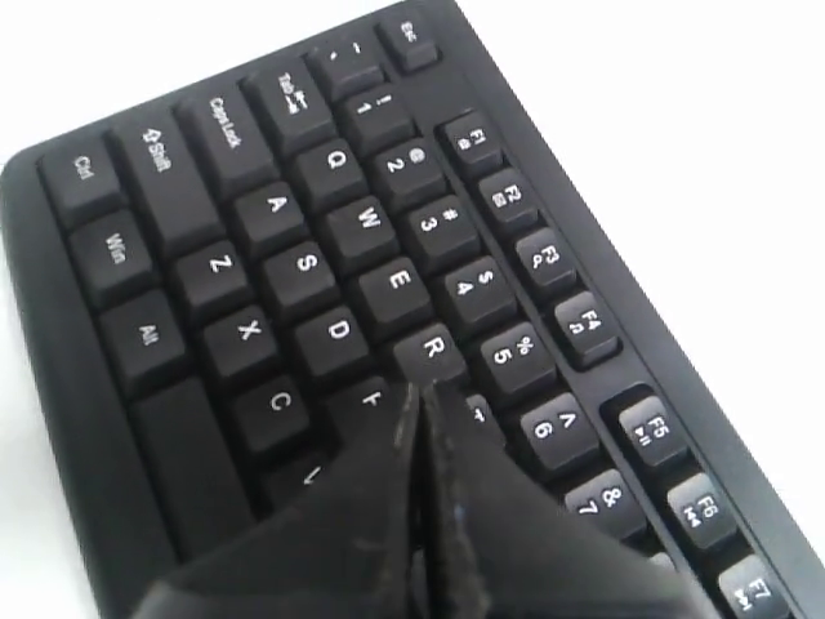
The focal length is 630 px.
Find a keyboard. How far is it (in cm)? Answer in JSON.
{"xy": [337, 218], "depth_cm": 16.0}
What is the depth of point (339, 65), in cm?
17.5
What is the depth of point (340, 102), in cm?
17.3
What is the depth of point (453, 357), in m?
0.149
